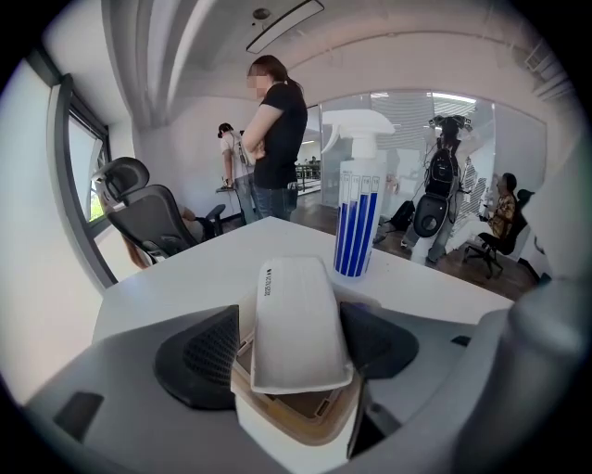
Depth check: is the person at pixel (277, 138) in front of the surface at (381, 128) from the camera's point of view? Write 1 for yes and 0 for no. 0
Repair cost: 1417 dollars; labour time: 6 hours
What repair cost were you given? 1417 dollars
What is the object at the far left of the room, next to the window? It is a black office chair with a headrest.
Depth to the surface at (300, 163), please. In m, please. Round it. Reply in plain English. It's roughly 3.56 meters from the lens.
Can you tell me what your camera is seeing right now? A fisheye view of an office-like room shows a white table with a bottle on it, a pale case held close to the camera, and several people in the background.
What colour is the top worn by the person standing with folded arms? Black
